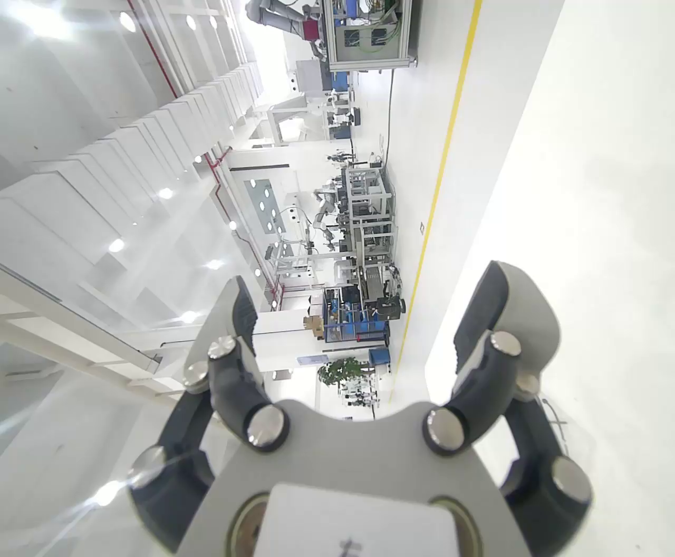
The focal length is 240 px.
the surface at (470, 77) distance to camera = 155 cm
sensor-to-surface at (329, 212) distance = 440 cm
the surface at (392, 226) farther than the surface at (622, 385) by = 418 cm
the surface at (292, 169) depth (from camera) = 636 cm
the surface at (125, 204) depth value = 322 cm
